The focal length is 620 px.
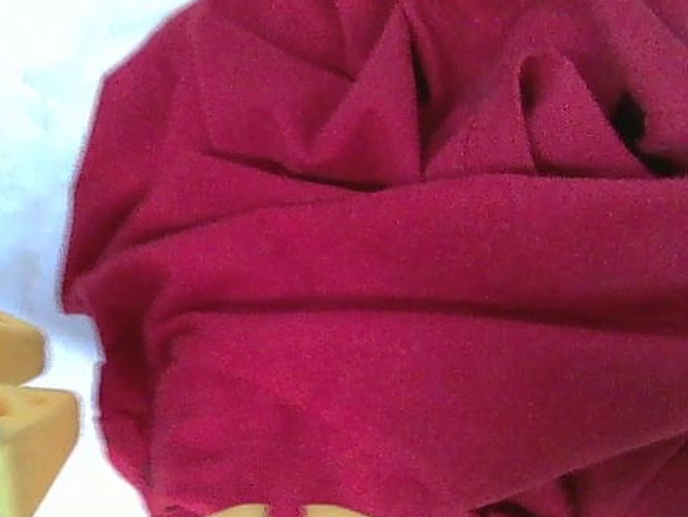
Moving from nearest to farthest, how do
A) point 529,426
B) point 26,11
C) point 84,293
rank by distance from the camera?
point 529,426
point 84,293
point 26,11

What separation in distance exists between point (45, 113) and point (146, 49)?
0.350 ft

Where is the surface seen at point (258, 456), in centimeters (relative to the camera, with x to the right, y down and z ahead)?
(-2.5, 5.7, 17.4)

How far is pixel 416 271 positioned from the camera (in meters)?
0.189

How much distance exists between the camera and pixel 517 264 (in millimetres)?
179

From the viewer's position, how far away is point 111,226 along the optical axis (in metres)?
0.256

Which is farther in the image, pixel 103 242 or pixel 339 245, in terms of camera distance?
pixel 103 242

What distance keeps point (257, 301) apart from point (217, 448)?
0.048m

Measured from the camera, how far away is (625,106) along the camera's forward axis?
0.208 metres

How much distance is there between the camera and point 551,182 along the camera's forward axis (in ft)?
0.582

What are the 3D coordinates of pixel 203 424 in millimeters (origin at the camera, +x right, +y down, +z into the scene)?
(-42, 49, 180)

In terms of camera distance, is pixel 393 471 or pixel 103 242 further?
pixel 103 242

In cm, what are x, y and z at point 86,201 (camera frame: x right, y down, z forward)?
(-11.1, -2.5, 26.1)

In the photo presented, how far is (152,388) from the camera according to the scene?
20.8 cm

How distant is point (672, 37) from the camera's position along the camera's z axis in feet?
0.629

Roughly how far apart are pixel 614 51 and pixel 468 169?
5.5 cm

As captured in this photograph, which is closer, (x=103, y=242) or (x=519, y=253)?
(x=519, y=253)

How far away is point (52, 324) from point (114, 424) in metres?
0.095

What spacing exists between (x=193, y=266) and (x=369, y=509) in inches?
3.68

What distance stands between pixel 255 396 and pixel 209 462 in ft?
0.077

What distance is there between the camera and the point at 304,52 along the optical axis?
0.861ft

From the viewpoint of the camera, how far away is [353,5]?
0.869ft

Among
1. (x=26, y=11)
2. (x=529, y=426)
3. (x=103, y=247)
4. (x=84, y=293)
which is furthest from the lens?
(x=26, y=11)
